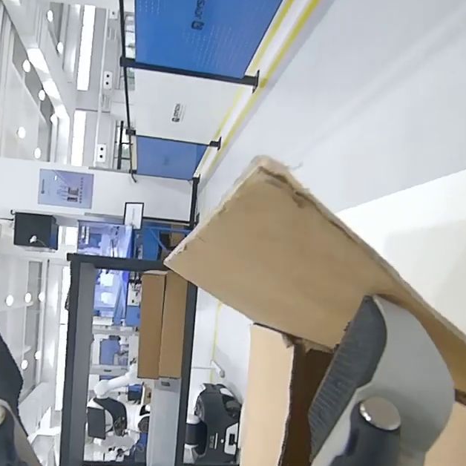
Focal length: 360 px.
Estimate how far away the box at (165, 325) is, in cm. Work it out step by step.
Real size ~ 12.1 cm
Opposite edges: (140, 324), (184, 326)
Size in pixels = sqrt((184 - 140)**2 + (326 - 324)**2) = 44 px
Depth = focal length * real size / size in pixels = 360 * 12.1 / 44 = 99.0 cm
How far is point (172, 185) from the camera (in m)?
3.82
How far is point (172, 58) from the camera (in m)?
2.47
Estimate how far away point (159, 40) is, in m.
2.31
